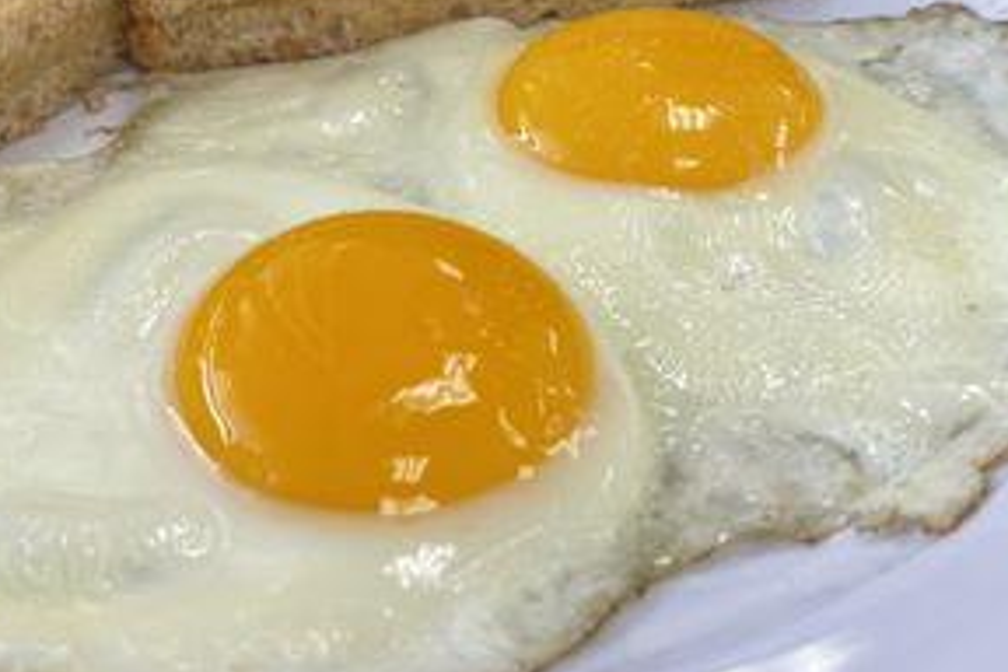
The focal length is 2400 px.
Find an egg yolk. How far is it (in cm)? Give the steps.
Position in the image: (383, 365)
Endpoints: (176, 369), (593, 362)
Size in the image = √((593 - 176)² + (369 - 362)²) = 417 px
Actual size ≈ 4.6 cm
Depth = focal length × actual size / size in the image = 2400 × 4.6 / 417 = 26.5 cm
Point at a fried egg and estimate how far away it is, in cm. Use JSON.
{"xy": [432, 355], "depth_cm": 26.6}
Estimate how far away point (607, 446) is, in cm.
26.6
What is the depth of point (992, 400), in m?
0.271
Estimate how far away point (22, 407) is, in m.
0.267
